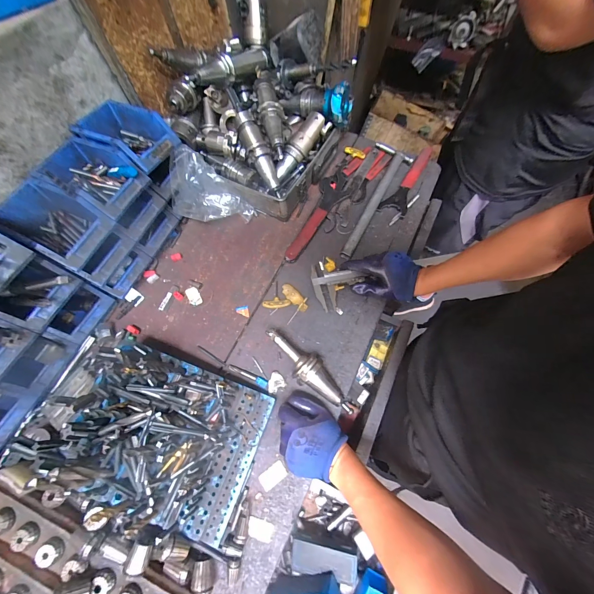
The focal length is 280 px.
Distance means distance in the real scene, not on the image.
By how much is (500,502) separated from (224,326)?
0.482m

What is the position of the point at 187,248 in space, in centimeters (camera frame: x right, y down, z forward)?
(-24.9, -11.0, 63.9)

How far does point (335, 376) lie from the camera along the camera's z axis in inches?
21.04

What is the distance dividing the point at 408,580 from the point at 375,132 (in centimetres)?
141.5

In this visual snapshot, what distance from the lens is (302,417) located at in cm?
46.1

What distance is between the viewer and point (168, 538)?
0.415 meters

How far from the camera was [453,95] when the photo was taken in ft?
4.412

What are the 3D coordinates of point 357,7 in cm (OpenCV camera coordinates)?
(11.5, -54.8, 52.6)

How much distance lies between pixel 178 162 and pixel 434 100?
52.66 inches

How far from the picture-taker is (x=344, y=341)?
0.563m

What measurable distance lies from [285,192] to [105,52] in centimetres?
37.4

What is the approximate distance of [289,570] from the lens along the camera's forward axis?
53.2cm

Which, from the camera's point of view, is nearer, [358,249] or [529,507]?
[529,507]

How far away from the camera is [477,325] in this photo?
1.073 ft

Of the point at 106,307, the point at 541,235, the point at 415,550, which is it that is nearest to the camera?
the point at 415,550

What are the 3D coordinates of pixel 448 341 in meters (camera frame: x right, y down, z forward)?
(0.199, 0.059, 0.367)

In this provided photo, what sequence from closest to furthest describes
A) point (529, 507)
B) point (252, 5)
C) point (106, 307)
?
point (529, 507), point (106, 307), point (252, 5)

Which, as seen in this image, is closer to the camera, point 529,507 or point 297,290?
point 529,507

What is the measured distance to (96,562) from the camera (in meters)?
0.410

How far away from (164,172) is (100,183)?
0.449ft

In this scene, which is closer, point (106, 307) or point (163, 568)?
point (163, 568)

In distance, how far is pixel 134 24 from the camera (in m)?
0.516

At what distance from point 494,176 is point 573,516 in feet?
2.365
